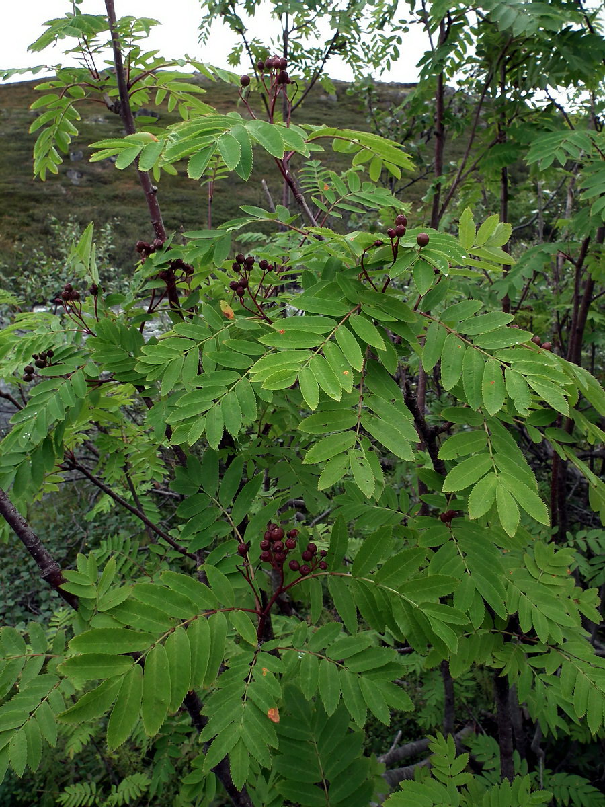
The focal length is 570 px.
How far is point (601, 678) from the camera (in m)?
0.372
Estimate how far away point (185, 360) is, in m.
0.382
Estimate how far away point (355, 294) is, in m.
0.321
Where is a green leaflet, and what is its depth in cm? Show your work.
Pixel: (156, 690)
Opposite edges: (152, 736), (158, 644)
Size in pixels = √((158 - 152)² + (736 - 644)²) = 92 px
True size ≈ 4.3 cm
Depth = focal length · true size / size in pixels = 570 · 4.3 / 92 = 26.6 cm
